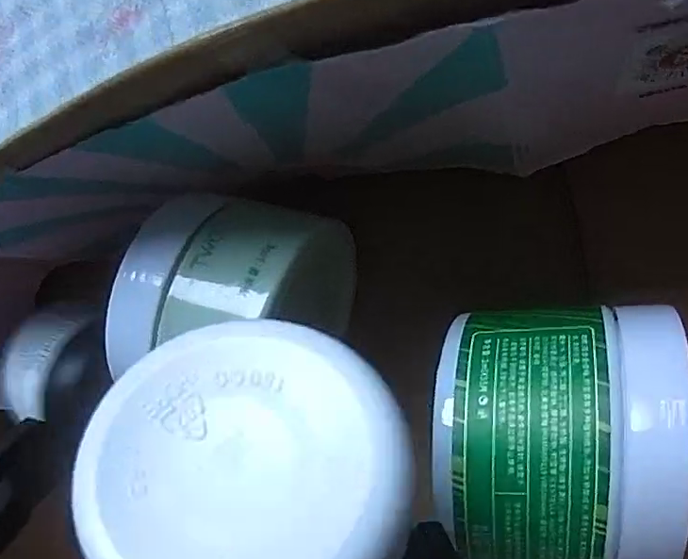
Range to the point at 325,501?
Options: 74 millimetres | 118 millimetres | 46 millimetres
74 millimetres
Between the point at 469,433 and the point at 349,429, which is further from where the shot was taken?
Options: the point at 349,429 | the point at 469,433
the point at 469,433
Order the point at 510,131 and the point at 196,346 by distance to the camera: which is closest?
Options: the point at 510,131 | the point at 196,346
the point at 196,346
